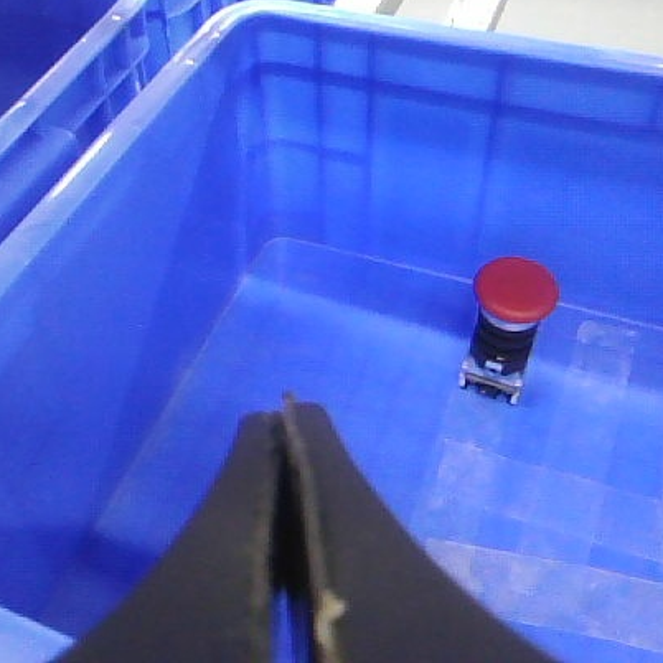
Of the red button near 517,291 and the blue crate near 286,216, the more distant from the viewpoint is the blue crate.
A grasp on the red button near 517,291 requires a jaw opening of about 3.8 cm.
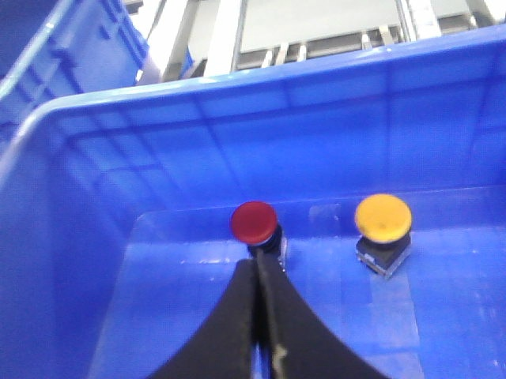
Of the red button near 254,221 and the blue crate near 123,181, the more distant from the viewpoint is the blue crate.
